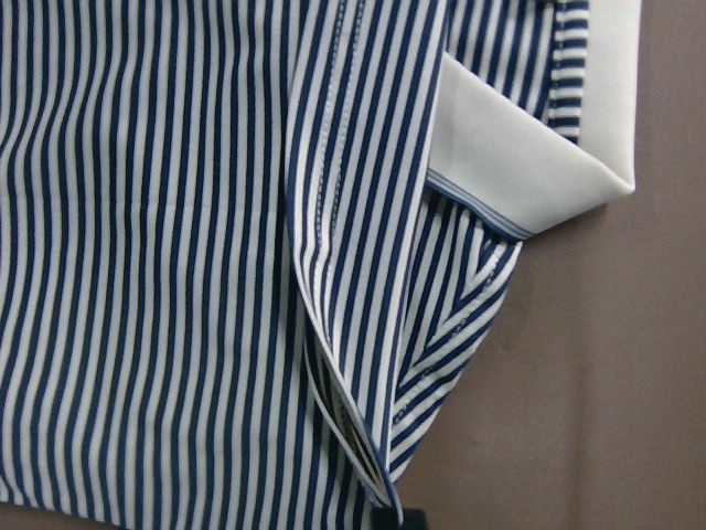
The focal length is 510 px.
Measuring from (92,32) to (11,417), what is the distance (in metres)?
0.143

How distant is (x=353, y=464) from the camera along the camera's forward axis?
0.180 meters

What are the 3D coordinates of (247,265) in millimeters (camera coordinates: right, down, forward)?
(-38, 1, 184)

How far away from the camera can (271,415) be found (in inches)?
7.16

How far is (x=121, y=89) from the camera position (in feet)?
0.603

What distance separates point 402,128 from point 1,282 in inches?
6.15

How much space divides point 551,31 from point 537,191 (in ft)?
0.187

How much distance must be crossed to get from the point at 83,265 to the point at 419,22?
148 mm

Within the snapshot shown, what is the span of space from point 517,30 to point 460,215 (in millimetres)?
69

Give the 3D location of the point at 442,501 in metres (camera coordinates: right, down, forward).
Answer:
(0.033, 0.089, 0.190)

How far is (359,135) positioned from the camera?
17.9 cm

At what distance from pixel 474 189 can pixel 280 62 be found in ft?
0.268

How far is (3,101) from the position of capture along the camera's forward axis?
0.189 meters

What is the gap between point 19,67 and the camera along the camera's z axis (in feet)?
0.619

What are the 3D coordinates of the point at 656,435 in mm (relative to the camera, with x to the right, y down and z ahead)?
(112, 64, 188)

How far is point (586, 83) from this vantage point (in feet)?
0.578

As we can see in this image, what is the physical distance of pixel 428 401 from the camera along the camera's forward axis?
18.9 centimetres

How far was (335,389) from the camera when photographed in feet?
0.580
